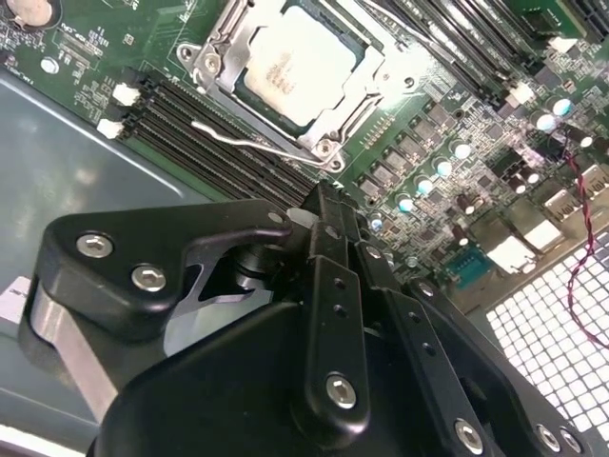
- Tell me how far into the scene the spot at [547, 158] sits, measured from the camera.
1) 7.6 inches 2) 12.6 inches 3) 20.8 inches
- 1) 7.6 inches
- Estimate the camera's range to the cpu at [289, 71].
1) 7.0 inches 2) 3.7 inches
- 1) 7.0 inches
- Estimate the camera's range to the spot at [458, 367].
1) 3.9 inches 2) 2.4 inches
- 1) 3.9 inches
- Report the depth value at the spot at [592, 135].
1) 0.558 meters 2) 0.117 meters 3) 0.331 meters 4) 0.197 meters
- 4) 0.197 meters
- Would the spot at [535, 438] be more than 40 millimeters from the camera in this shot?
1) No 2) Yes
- 2) Yes
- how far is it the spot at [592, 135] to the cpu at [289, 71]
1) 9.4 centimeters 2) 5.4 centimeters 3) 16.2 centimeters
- 3) 16.2 centimeters
